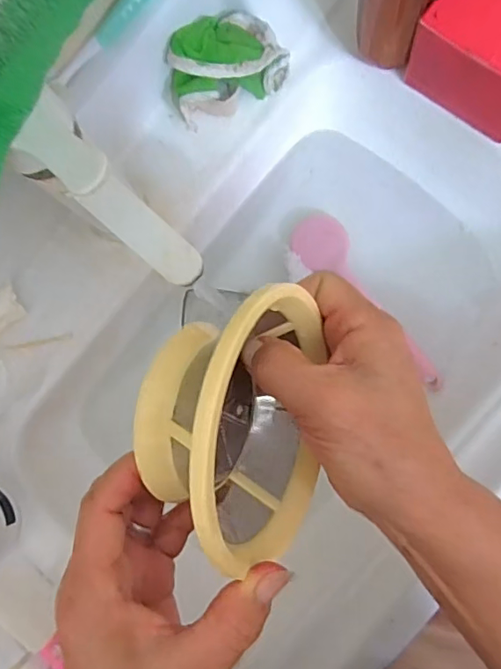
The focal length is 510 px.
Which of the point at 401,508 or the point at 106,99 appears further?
the point at 106,99

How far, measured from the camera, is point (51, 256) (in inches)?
18.13

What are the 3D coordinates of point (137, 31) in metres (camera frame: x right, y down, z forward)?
(-0.087, -0.233, 0.393)

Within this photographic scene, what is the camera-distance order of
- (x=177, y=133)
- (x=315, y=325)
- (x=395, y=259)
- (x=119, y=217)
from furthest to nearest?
(x=395, y=259) → (x=177, y=133) → (x=119, y=217) → (x=315, y=325)

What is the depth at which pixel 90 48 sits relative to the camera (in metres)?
0.380

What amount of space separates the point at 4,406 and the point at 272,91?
0.366m

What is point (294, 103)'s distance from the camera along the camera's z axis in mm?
460

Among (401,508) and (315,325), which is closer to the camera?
(401,508)

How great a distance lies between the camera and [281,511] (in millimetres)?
250

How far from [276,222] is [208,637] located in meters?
0.430

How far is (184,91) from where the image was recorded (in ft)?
1.398

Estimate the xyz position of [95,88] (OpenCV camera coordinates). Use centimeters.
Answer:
(-12.1, -19.2, 39.9)

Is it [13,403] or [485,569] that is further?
[13,403]

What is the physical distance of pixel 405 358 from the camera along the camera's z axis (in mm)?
228

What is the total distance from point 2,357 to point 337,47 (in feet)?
1.331

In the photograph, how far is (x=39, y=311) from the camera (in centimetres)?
45.6

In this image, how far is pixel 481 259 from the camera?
1.585ft

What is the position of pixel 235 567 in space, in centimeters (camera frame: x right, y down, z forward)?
(-0.6, 8.8, 19.3)

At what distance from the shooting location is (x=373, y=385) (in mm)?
219

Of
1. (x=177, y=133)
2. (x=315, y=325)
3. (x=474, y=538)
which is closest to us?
(x=474, y=538)

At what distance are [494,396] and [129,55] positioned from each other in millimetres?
398

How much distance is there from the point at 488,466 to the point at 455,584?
0.195 metres

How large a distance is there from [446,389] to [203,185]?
28.1cm
